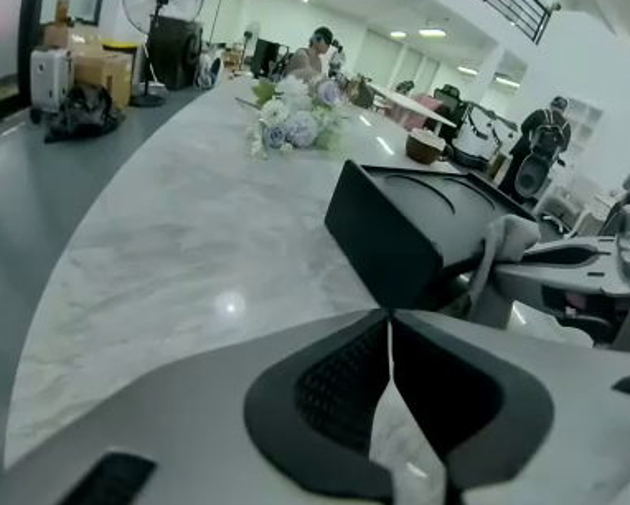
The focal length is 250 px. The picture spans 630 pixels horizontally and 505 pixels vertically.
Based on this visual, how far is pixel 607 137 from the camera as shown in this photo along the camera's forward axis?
5.259 ft

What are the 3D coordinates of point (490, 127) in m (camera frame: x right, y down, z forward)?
(2.721, -1.900, 2.929)

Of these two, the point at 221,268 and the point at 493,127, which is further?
the point at 493,127

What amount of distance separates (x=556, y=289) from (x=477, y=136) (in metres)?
4.13

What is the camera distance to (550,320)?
228mm

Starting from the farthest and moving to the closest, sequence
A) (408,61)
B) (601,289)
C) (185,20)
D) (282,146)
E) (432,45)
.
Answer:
(408,61)
(432,45)
(185,20)
(282,146)
(601,289)

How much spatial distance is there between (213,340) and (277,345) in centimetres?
9.8

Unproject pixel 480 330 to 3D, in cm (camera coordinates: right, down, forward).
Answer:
(5.7, 3.1, 7.8)

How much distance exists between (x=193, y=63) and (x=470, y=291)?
3697mm

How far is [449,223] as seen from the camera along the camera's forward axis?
0.674ft

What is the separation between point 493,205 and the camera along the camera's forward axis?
10.73 inches

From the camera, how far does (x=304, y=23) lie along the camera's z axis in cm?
403.0

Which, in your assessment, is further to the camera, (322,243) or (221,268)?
(322,243)

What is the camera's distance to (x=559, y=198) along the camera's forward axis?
7.823 feet

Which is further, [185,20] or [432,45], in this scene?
[432,45]

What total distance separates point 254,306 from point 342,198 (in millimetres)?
123

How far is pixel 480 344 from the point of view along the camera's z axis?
0.07m

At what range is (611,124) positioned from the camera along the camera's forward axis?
4.952 ft

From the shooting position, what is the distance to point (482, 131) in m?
2.98

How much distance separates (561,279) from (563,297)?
0.52 inches

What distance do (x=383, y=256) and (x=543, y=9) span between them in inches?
227.48

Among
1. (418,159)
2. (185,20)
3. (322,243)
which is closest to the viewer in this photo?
(322,243)

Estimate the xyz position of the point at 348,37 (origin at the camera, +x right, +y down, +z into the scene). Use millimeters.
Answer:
(462, -4558, 4090)
